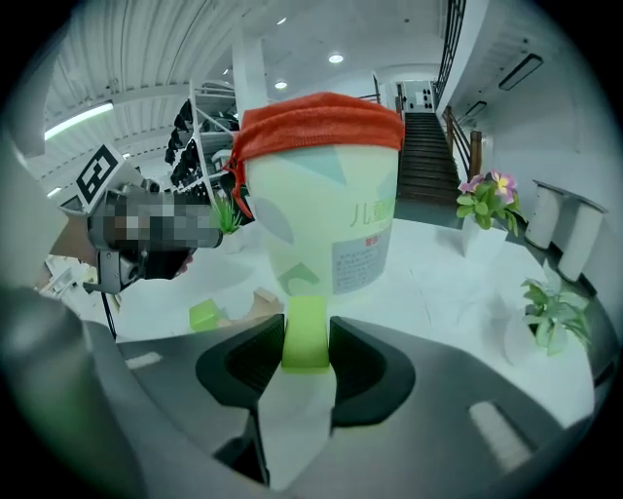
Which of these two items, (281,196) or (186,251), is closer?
(281,196)

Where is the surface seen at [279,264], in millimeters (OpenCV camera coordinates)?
(-32, 20, 155)

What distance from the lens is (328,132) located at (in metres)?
0.08

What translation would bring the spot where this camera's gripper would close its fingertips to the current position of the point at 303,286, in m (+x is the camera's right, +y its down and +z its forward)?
(0.000, -0.010, 0.048)

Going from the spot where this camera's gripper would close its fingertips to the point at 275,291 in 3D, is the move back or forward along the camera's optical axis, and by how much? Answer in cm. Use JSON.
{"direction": "forward", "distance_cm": 8.4}

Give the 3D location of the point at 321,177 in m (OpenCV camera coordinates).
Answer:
(0.008, -0.047, 0.097)

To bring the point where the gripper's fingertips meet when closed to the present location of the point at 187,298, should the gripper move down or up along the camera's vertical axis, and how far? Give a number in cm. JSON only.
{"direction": "down", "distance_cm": 3.2}

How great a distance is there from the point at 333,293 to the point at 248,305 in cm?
10.9

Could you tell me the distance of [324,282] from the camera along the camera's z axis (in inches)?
5.63

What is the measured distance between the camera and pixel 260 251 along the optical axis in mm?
292

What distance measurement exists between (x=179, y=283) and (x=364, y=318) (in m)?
0.32

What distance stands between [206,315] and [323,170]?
170mm

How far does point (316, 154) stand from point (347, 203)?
0.133 ft

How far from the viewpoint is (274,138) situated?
0.286 feet

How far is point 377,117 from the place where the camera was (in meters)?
0.08

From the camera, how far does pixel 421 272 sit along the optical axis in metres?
0.18

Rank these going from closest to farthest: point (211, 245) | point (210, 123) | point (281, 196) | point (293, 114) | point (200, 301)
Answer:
point (293, 114)
point (281, 196)
point (211, 245)
point (200, 301)
point (210, 123)

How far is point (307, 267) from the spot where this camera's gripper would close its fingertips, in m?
0.05

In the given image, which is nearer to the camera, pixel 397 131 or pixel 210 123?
pixel 397 131

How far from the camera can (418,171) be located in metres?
2.32

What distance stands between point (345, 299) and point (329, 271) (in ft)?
0.15

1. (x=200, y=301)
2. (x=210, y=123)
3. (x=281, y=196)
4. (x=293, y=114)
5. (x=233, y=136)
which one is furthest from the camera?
(x=233, y=136)

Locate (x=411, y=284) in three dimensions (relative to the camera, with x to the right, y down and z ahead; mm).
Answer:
(133, 50, 168)

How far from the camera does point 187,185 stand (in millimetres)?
1545

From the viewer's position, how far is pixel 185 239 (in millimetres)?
121

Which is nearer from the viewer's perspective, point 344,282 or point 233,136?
point 344,282
